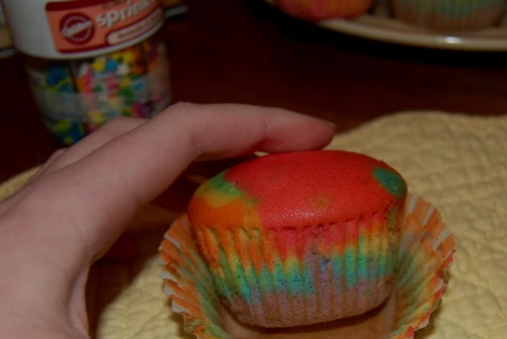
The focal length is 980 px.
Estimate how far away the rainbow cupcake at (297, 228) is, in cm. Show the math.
Edges: (187, 211), (403, 211)
Physical size: about 7.4 cm
Size in the image = 403 - 187 = 216 px
Distance from the camera = focal length * physical size / size in the image = 980 * 7.4 / 216 = 33.6 cm
